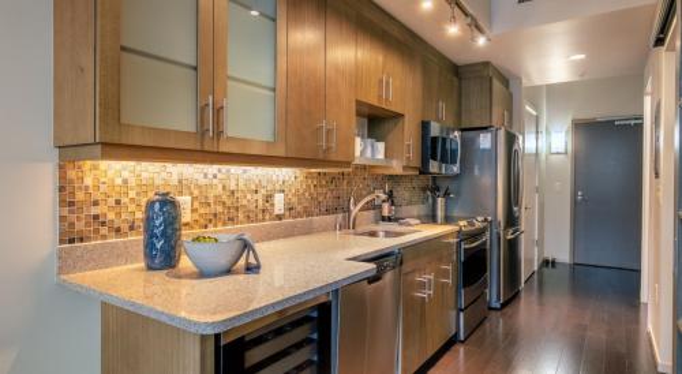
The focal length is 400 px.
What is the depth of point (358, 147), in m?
2.50
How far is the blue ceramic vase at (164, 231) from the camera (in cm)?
145.9
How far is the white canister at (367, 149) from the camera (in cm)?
266.6
